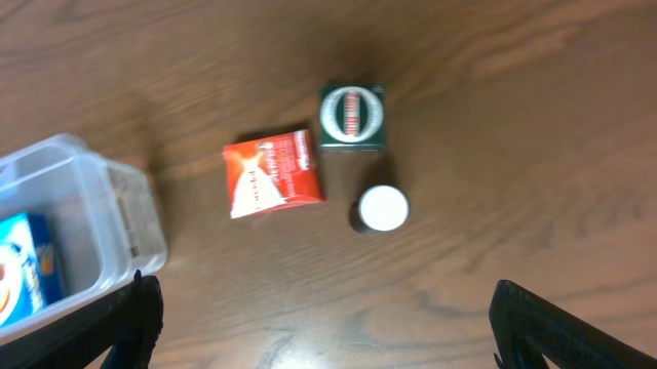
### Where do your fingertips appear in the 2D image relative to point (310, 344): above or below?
Above

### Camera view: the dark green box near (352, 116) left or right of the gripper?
Right

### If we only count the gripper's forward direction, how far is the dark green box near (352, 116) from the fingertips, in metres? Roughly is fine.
Approx. 0.24 m

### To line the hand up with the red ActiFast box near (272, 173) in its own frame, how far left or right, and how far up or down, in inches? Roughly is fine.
2 in to the left / 2 in down

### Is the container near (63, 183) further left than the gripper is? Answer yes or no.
Yes

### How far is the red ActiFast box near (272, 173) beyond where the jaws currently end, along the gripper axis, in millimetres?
Approx. 217 mm

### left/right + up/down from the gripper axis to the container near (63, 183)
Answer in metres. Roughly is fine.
0.28 m to the left / 0.07 m down

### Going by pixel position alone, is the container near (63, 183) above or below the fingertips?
Above

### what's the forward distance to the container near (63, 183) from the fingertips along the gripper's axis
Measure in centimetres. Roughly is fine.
Approx. 24 cm

